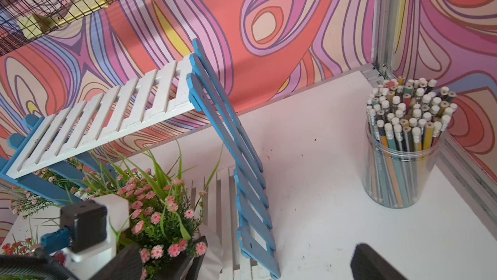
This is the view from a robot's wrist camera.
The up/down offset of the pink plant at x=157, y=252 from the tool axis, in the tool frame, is 11.5 cm down.
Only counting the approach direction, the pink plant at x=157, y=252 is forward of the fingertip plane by 8.6 cm.
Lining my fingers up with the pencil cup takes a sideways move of 19.3 cm right.
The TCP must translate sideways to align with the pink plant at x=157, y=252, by 9.4 cm left.
